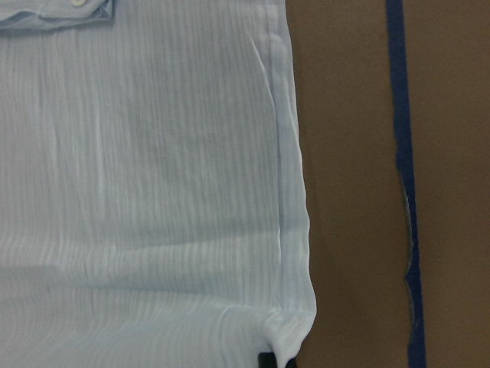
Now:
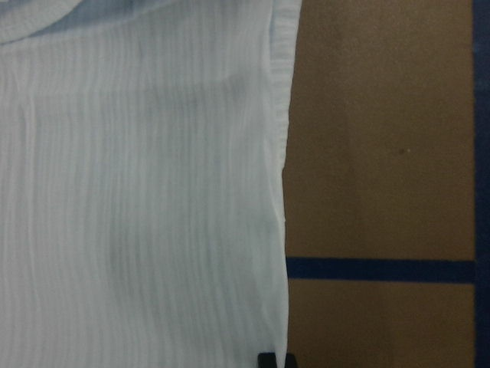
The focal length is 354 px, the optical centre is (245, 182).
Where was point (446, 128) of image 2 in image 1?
out of view
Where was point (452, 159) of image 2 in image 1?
out of view
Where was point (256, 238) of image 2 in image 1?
out of view
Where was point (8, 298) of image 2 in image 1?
out of view
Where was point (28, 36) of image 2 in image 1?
out of view
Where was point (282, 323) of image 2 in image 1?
out of view
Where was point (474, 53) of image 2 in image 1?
out of view
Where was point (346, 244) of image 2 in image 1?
out of view
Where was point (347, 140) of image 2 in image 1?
out of view
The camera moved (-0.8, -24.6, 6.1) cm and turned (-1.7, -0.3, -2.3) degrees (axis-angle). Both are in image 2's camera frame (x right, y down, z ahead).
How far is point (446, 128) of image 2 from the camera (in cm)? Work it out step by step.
Same point in image 1: out of view, so can't triangulate
Depth ≈ 15.1 cm
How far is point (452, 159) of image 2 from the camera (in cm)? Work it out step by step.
Same point in image 1: out of view, so can't triangulate
Depth ≈ 15.1 cm
